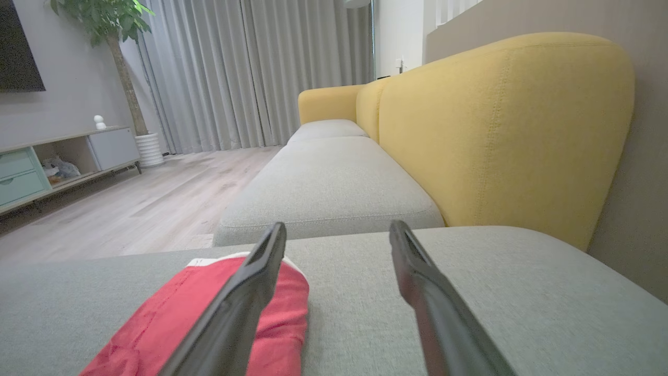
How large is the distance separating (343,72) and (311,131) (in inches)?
68.13

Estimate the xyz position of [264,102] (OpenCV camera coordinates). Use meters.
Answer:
(-0.909, -1.391, 3.348)

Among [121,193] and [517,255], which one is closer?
[517,255]

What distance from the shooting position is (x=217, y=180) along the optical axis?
2173 millimetres

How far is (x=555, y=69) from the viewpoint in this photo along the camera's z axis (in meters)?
0.425

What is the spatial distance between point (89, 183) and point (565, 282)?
137.54 inches

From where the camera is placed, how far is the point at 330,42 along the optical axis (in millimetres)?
3106

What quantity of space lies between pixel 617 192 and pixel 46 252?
219.5 centimetres

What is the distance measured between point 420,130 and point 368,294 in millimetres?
644

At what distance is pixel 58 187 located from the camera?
1.791m

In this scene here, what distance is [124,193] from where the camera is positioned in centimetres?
204.4

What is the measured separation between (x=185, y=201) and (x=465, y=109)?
1.779 metres

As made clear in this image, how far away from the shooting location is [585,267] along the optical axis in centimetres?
33.1

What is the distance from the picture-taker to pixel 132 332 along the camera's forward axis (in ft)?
0.687

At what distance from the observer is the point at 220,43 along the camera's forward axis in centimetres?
307.7

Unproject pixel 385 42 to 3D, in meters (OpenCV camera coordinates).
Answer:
(0.491, -1.594, 2.437)

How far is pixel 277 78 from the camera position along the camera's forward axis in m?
3.246

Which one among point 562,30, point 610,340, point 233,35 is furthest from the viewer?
point 233,35

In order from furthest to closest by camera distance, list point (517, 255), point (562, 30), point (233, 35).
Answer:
point (233, 35) > point (562, 30) > point (517, 255)

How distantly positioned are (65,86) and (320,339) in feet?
10.808

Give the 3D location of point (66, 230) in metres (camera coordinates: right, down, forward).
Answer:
(-1.598, 0.127, 1.468)

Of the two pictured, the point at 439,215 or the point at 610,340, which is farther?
the point at 439,215

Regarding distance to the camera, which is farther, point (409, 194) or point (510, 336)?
point (409, 194)
